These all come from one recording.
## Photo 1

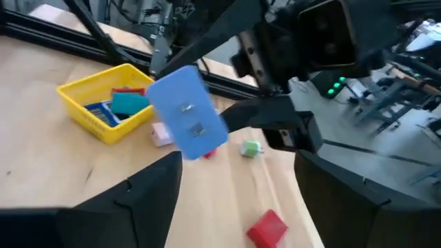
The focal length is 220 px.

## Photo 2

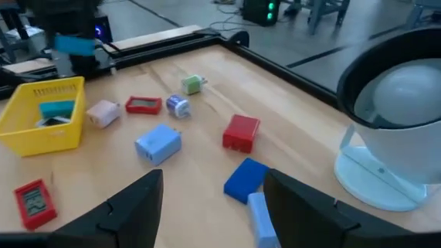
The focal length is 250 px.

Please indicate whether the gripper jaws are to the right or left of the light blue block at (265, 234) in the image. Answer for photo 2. left
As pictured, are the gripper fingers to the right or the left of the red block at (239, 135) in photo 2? left
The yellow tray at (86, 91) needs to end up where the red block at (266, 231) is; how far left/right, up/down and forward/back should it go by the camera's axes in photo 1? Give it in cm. 30.1 right, 22.2 down, 3.4 back
